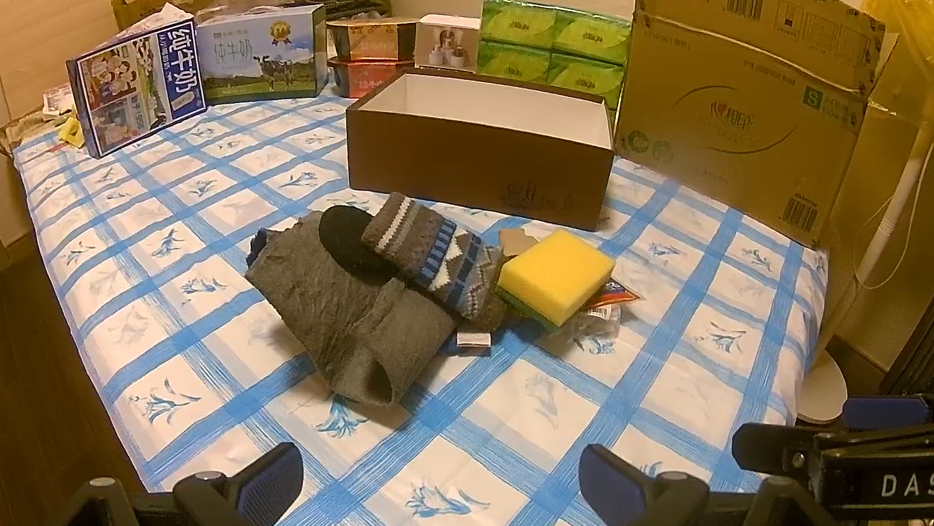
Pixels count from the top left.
> Suppose the large cardboard carton at column 743, row 106 moved straight down the image without any sideways drift. Would it end up in the right half of the frame?
yes
> Suppose you trimmed away the left half of the picture. Would most of the large cardboard carton at column 743, row 106 remain?
yes
